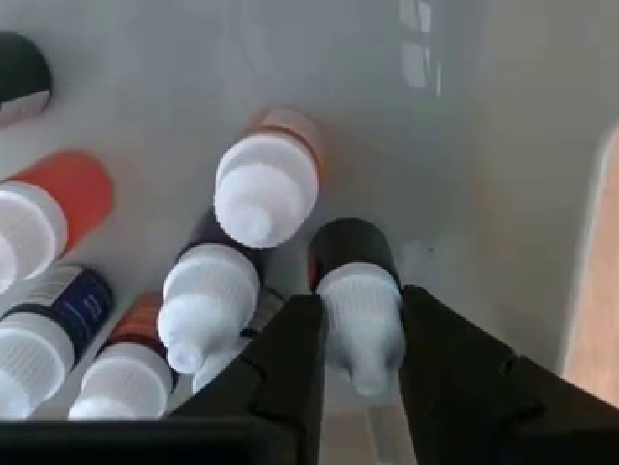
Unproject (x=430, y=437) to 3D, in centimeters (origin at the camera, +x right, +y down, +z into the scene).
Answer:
(1.8, 3.1, 8.4)

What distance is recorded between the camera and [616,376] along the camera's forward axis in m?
0.14

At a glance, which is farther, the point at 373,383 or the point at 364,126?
the point at 364,126

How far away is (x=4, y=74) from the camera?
10.1cm

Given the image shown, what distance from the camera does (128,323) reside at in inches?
4.91

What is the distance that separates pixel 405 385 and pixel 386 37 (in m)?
0.07

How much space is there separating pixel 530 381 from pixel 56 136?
0.11 metres

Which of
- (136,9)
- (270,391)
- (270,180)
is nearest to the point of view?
(270,391)

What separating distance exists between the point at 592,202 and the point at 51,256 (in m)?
0.12

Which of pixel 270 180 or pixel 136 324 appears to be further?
pixel 136 324

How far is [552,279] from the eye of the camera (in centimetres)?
13.5

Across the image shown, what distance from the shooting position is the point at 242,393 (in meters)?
0.06

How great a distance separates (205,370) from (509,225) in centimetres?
7.8

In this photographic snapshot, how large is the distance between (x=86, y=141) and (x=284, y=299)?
0.06 meters

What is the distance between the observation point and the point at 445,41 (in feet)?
0.38

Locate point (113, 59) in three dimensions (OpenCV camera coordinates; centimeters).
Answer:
(-4.3, -3.8, 11.7)

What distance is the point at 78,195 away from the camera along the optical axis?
0.11m

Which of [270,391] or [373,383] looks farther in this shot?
[373,383]

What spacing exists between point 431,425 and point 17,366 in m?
0.08

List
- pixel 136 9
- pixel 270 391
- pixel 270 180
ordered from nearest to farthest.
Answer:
pixel 270 391
pixel 270 180
pixel 136 9

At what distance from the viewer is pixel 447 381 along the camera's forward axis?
0.248 ft

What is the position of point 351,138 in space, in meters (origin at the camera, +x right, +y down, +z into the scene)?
(0.009, -0.021, 0.123)

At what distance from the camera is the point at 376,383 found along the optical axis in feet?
0.30
